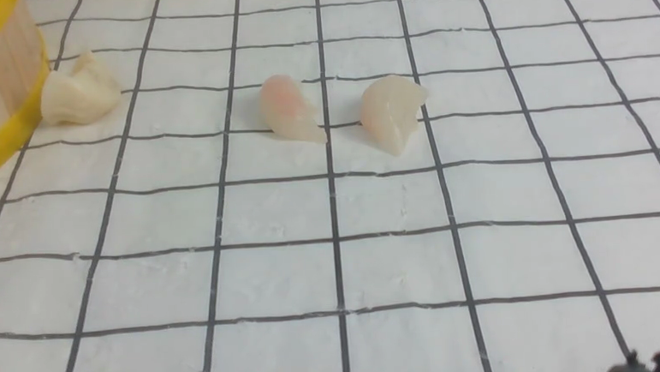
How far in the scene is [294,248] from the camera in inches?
12.42

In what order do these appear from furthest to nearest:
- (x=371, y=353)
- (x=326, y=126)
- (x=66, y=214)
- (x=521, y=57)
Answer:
1. (x=521, y=57)
2. (x=326, y=126)
3. (x=66, y=214)
4. (x=371, y=353)

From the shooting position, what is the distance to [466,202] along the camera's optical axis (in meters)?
0.329

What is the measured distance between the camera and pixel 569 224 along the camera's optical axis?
0.315 meters

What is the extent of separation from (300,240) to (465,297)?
2.88 inches

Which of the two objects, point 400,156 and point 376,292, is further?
point 400,156

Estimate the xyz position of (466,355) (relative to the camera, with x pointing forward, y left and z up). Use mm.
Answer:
(267, -48, -59)

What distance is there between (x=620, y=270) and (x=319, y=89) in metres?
0.181

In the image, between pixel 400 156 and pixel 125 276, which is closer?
pixel 125 276

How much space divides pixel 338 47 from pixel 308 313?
0.642 ft

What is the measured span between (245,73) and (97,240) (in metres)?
0.137

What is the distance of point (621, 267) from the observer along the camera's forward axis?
0.294 meters

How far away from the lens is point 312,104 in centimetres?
39.4

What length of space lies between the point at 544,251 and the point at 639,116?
109 mm

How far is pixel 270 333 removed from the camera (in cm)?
28.1

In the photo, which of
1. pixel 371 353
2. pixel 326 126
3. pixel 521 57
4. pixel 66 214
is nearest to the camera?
pixel 371 353

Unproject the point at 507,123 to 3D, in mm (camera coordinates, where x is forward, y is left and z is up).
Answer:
(372, -85, 30)

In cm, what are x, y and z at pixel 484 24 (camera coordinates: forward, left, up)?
(44.7, -8.8, 9.1)

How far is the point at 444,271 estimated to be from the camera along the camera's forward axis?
0.299 metres

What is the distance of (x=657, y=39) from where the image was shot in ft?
1.390

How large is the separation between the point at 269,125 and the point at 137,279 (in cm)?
10.9

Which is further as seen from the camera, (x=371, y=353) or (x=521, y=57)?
(x=521, y=57)

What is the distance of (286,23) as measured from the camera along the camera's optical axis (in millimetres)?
461
